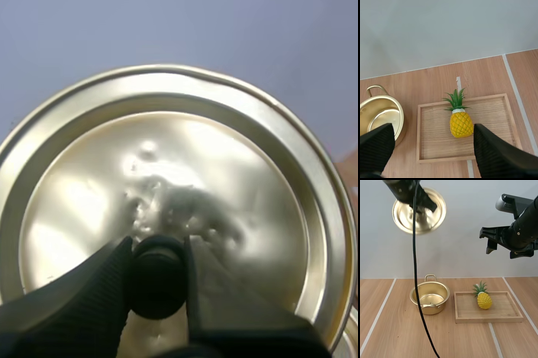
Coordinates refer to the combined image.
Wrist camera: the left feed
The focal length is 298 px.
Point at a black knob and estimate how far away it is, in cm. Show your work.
Pixel: (159, 286)
Opposite edges: (156, 236), (156, 319)
Size in pixels = 319 - 236 = 83 px
Physical size ≈ 3.2 cm
Distance from the camera = focal length × physical size / size in pixels = 298 × 3.2 / 83 = 11.5 cm
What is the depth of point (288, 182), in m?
0.150
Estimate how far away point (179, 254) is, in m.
0.117
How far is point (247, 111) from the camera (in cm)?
14.6
